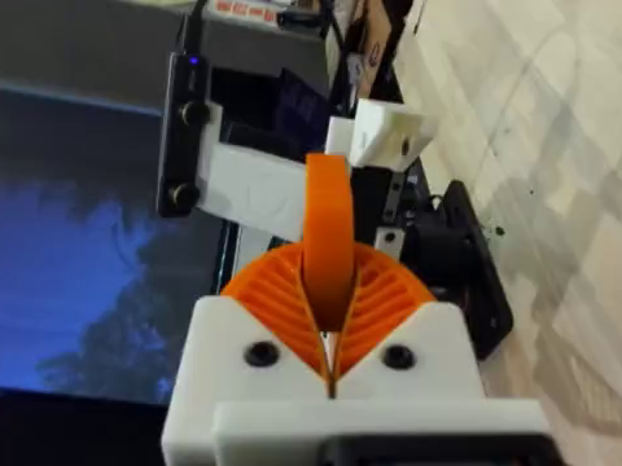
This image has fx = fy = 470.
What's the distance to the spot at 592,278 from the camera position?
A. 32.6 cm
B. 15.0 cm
A. 32.6 cm
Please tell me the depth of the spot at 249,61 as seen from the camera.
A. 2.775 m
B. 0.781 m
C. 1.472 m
A. 2.775 m
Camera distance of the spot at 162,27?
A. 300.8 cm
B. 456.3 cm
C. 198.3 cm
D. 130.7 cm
A. 300.8 cm
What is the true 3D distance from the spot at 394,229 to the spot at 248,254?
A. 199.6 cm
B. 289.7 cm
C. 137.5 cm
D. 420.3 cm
A. 199.6 cm
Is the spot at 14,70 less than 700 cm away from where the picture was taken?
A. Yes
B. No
A. Yes
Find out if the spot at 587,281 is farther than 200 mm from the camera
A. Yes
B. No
A. Yes
